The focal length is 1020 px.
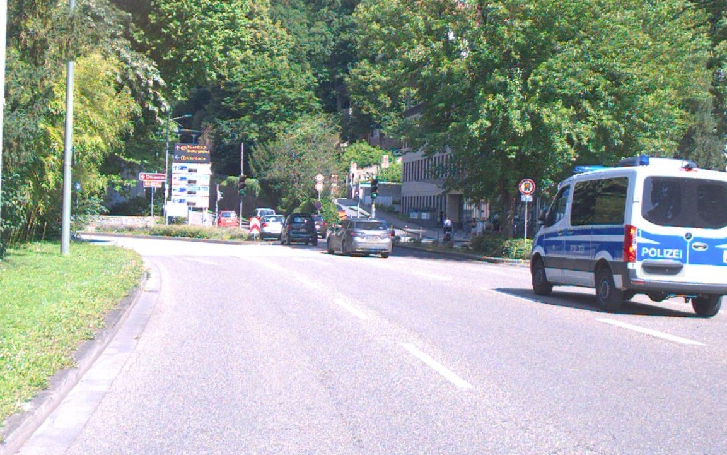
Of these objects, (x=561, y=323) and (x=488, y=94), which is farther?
(x=488, y=94)

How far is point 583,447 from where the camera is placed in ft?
22.3

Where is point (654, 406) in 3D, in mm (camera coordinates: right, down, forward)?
(2328, 1365, 8355)

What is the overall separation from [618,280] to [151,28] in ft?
195

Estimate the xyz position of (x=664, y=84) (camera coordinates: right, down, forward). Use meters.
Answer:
(12.25, -5.56, 42.17)

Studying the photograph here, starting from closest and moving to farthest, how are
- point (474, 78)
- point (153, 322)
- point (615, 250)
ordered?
point (153, 322)
point (615, 250)
point (474, 78)

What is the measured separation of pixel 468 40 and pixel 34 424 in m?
34.0

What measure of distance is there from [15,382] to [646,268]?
36.6ft

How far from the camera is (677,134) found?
44.0 meters

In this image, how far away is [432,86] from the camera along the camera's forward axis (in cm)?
4615

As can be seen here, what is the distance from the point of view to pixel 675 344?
12.3 metres

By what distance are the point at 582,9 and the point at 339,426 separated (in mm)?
33345

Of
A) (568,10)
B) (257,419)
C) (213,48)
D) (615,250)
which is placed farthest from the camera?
(213,48)

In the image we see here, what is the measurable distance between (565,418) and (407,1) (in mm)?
37640

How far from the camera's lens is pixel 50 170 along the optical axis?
31241mm

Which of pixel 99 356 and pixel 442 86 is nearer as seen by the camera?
pixel 99 356

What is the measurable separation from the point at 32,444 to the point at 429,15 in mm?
37328

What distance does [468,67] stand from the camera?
129 ft

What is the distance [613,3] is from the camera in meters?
46.4

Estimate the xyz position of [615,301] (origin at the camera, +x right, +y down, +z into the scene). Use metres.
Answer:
(4.17, 1.17, 17.22)

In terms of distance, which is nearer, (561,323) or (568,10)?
(561,323)

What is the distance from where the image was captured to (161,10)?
6768 centimetres

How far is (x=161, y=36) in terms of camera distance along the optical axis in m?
68.9
